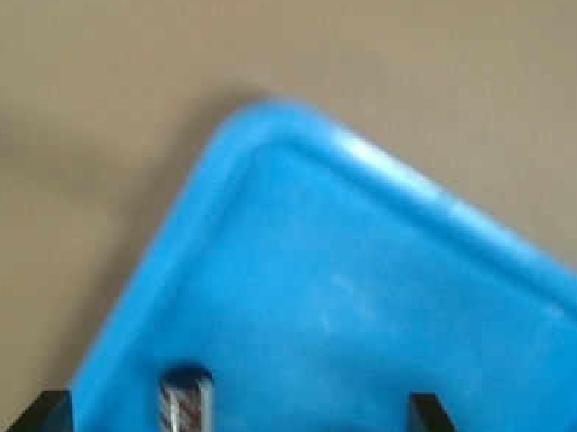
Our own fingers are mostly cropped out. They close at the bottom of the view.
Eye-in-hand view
axial distance tip to the dark cylindrical electrolytic capacitor (mm) = 129
the dark cylindrical electrolytic capacitor side-to-side offset from the jaws (mm; use signs: + is right) = -37
